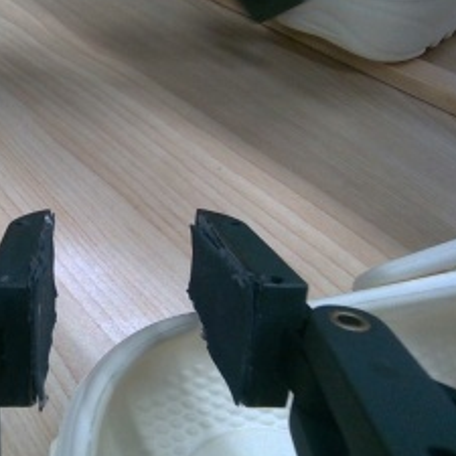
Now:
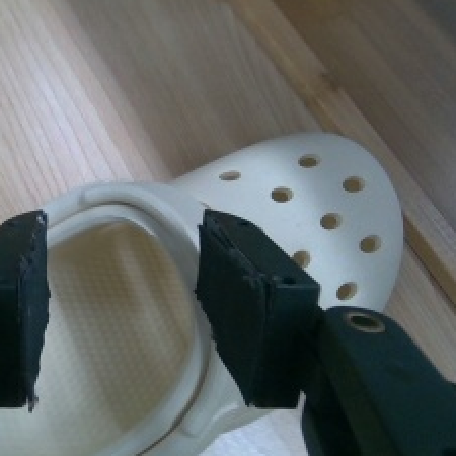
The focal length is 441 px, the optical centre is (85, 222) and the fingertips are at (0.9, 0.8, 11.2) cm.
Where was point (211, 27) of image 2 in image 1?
[391, 113]
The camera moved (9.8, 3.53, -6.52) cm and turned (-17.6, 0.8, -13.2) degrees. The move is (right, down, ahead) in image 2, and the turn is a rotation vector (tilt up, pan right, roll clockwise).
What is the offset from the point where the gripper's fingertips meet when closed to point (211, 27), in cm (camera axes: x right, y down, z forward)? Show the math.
In image 1: (391, 113)
Lens distortion: small
Without the rotation = (391, 113) rotated by (17.6, -0.8, 13.2) degrees = (449, 40)
Parallax in x = 449 - 211 = 238 px
Pixels from centre = 449 - 85 = 364 px
Depth = (focal length · move right - pixels from centre · move ahead) / parallax = (441 · 9.8 - 364 · (-6.52)) / 238 = (4321.8 - (-2373.28)) / 238 = 6695.08 / 238 = 28.1 cm
Right of the camera = (x - centre x) · depth / focal length = (211 - 85) · 28.1 / 441 = 8.0 cm
Down from the camera = (y - centre y) · depth / focal length = (27 - 222) · 28.1 / 441 = -12.4 cm
Offset = (right, down, depth) - fingertips = (8.0, -12.4, 28.1) - (0.9, 0.8, 11.2) = (7.1, -13.2, 16.9) cm
Between the fingers? no
